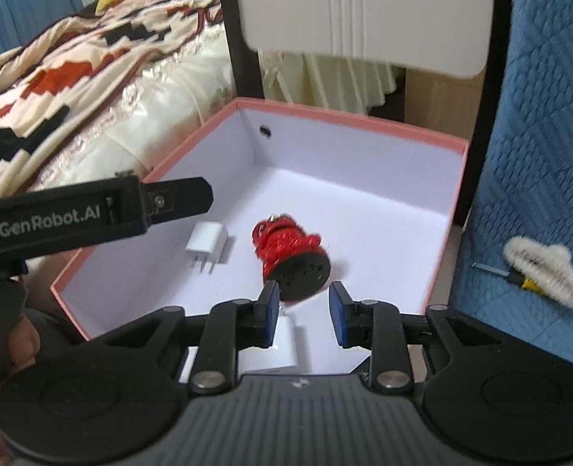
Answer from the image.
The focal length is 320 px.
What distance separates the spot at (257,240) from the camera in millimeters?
In camera coordinates, the spot at (257,240) has a depth of 336 millimetres.
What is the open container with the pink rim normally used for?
It is normally used for storing or carrying things.
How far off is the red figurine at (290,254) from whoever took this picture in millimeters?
The red figurine at (290,254) is at a depth of 293 millimetres.
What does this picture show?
A black gripper is held over an open white box with a pink rim, which holds a red and black object and small white items, with patterned fabric and a blue textured surface around it.
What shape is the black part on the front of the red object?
The black part is round.
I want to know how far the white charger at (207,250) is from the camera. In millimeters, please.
The distance from the camera to the white charger at (207,250) is 376 millimetres.
